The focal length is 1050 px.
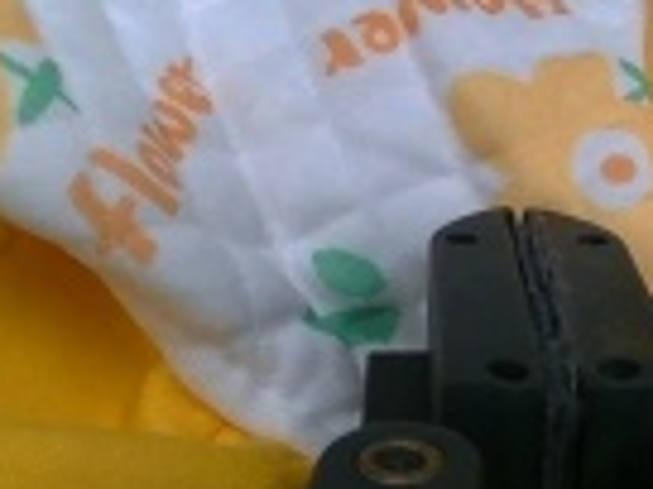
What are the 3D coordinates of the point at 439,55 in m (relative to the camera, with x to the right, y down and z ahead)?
(0.012, -0.020, 0.111)

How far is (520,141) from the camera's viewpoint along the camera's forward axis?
4.21 inches

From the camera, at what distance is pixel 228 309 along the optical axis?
4.03 inches

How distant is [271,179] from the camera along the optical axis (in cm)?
10.9

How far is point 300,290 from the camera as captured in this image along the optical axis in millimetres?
108

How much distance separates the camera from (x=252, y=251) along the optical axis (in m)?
0.106

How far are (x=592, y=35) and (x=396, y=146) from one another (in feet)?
0.086

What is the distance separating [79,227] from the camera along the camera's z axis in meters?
0.097

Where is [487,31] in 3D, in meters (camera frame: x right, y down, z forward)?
(0.018, -0.023, 0.113)

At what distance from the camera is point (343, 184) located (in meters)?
0.108

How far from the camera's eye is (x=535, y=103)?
109mm

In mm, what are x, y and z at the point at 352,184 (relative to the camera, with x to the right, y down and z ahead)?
(3, -6, 108)

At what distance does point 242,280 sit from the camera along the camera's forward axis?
0.105m
